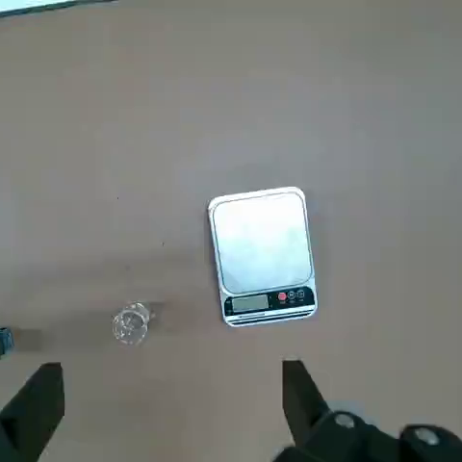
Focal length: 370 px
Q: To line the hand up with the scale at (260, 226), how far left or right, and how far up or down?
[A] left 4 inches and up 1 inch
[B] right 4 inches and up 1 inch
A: [B]
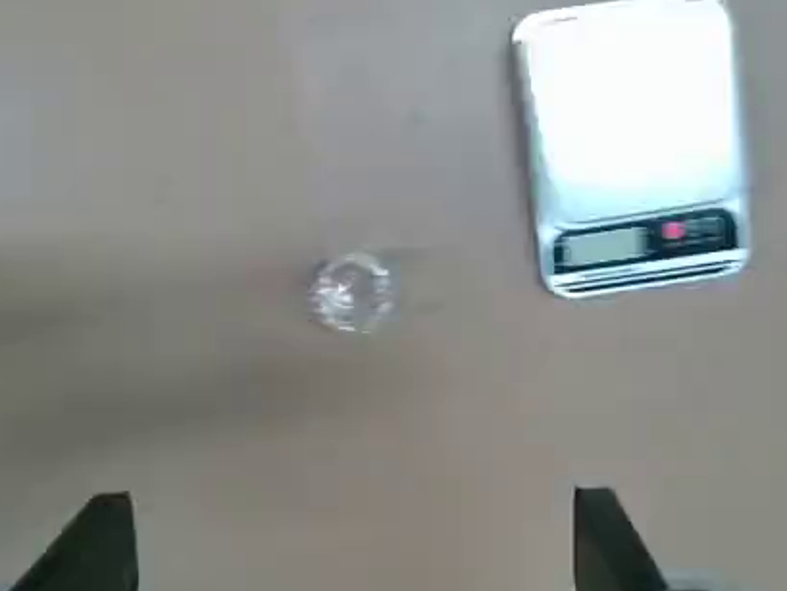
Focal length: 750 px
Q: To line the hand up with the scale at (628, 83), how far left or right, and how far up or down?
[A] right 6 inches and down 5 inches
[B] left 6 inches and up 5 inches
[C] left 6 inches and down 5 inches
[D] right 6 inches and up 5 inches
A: [D]
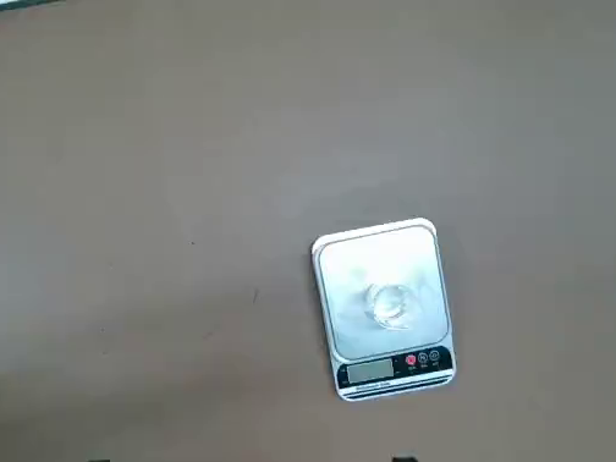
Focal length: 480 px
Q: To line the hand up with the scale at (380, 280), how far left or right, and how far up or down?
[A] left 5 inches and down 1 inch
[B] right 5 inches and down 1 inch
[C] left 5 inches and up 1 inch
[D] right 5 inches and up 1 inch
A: [D]
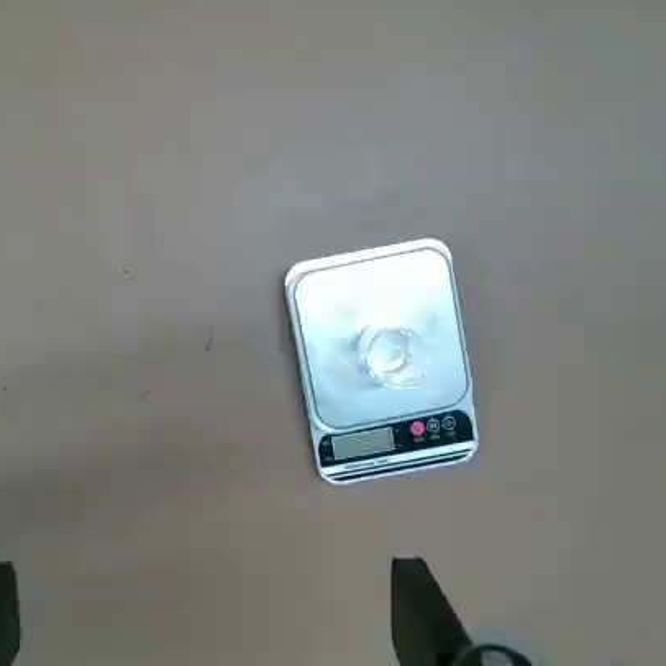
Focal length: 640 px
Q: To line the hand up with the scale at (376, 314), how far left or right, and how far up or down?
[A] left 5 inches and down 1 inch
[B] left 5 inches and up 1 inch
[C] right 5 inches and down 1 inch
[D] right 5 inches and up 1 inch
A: [D]
